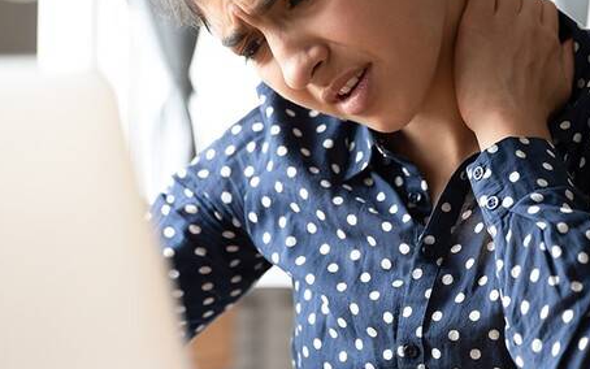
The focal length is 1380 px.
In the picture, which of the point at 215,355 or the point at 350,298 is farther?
the point at 215,355

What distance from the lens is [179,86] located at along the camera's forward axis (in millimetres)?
2989

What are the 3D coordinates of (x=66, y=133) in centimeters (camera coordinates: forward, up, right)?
(45, 2, -7)

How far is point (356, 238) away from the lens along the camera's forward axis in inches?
54.3

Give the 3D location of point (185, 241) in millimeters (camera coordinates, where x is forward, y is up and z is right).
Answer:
(1520, -62, -120)

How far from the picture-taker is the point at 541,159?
121 centimetres

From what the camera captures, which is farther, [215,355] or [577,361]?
[215,355]

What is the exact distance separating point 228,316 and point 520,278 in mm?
2025

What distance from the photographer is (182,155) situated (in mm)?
3029

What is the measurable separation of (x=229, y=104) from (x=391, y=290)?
2.62 metres

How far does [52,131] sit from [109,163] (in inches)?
0.8

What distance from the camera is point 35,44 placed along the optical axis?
2932mm

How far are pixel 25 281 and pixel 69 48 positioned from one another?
2.98 metres

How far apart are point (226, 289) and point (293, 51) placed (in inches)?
15.6

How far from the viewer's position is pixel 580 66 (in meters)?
1.38

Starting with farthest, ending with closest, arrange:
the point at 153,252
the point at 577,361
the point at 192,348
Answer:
the point at 192,348
the point at 577,361
the point at 153,252

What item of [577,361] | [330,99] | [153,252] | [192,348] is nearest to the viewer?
[153,252]

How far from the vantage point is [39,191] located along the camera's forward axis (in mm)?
454

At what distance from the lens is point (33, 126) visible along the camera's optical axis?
451 millimetres

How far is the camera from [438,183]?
1.40 meters

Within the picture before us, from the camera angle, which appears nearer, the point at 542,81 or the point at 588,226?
the point at 588,226

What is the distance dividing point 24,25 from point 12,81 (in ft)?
8.24

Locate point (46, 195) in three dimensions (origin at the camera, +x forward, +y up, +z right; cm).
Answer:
(45, 0, -8)
